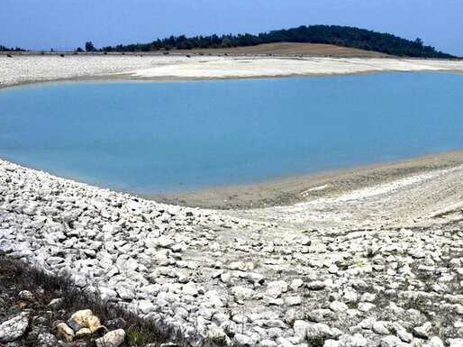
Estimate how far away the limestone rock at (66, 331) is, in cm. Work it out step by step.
Edges: (57, 323), (73, 339)
True span ≈ 20.0 cm
Span in pixels = √((73 − 57)² + (339 − 323)²) = 23 px
Focal length ≈ 510 px
Distance from the camera = focal length × true span ÷ span in pixels = 510 × 20.0 ÷ 23 = 443.5 cm
